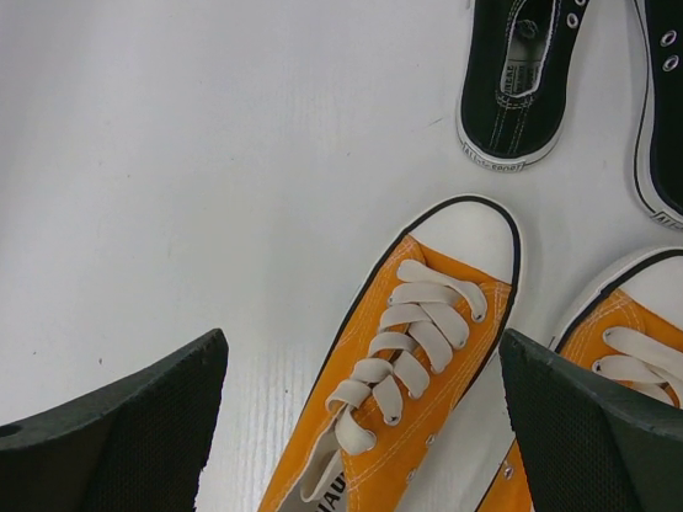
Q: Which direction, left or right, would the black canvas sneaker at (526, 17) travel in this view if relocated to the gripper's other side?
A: Left
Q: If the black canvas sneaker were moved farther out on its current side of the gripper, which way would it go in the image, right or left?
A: Right
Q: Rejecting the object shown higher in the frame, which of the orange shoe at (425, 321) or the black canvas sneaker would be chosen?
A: The orange shoe
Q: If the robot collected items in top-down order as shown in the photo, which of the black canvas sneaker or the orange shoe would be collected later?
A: The orange shoe
